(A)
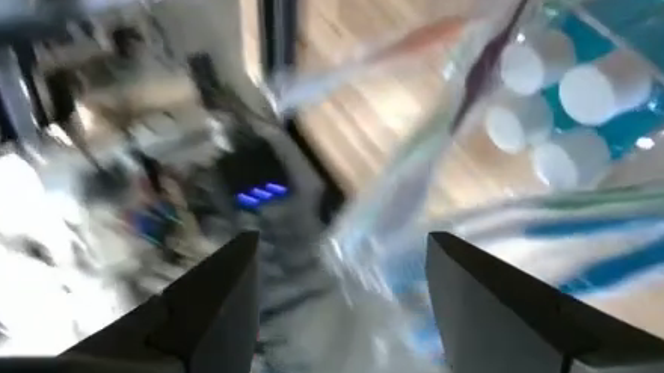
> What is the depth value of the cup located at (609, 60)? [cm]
17.9 cm
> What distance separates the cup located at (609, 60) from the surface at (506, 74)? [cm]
4.5 cm
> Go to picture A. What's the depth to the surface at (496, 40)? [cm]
22.6 cm
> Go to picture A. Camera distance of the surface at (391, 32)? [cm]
45.2 cm
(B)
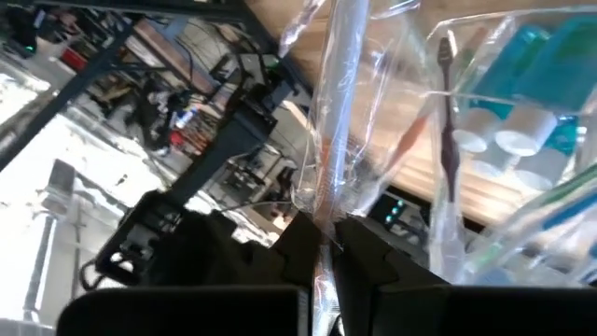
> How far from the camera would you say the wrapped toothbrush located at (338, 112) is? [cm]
9.7 cm
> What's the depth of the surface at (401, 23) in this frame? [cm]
27.6 cm
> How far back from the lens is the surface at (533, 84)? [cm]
17.7 cm
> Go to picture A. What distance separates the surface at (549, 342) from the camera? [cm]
6.4 cm
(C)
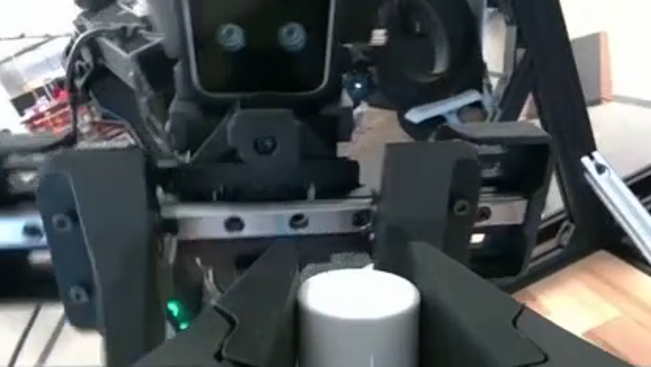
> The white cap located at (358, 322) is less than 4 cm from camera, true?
No
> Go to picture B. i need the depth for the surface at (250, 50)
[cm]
51.3 cm
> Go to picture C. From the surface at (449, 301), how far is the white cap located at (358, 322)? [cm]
1.5 cm
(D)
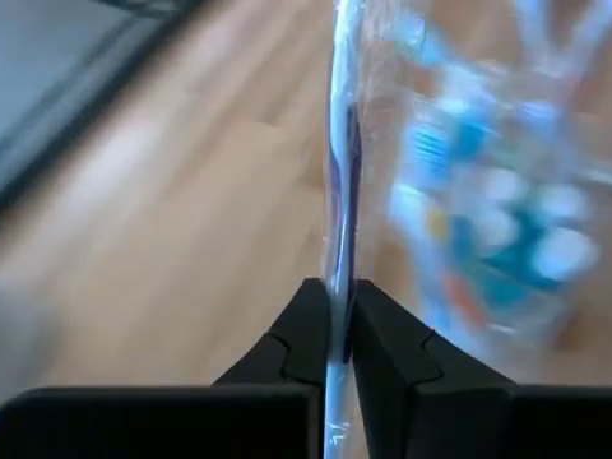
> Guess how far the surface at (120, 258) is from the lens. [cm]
34.9 cm
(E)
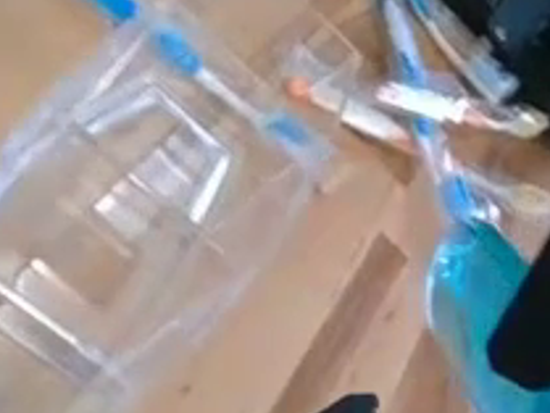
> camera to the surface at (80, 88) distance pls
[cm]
35.5 cm
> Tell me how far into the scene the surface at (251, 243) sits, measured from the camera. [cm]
36.5 cm
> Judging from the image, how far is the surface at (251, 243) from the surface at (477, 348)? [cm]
24.0 cm
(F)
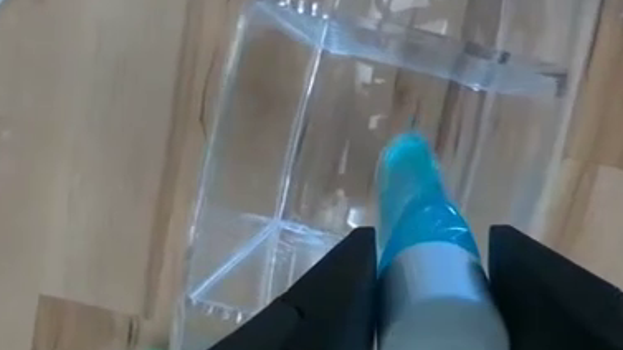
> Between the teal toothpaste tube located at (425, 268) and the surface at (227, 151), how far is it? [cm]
12.2 cm
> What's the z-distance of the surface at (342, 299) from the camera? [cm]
7.3 cm
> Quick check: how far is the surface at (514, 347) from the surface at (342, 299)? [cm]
3.3 cm
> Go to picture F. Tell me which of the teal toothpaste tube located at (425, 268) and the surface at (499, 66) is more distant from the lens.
The surface at (499, 66)
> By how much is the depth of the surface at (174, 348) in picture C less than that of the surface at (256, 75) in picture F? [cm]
13.0 cm
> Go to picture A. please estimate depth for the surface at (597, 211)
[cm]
19.7 cm
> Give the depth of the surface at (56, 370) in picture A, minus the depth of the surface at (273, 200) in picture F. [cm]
-16.3 cm
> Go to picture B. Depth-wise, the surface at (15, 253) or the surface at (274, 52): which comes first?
The surface at (274, 52)
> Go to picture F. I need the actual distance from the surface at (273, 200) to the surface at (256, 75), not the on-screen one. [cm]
4.5 cm
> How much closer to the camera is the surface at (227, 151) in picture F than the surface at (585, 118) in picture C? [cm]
29.8 cm
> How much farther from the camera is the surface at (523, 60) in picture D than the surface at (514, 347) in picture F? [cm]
31.9 cm
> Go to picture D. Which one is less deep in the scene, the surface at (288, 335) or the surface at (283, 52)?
The surface at (288, 335)
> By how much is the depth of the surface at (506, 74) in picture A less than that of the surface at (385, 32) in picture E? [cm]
29.3 cm
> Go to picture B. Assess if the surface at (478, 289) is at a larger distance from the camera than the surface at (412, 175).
No
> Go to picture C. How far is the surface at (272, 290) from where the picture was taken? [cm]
8.0 cm
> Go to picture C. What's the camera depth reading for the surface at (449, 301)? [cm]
7.9 cm
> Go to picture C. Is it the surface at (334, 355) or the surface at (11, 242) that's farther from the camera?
The surface at (11, 242)
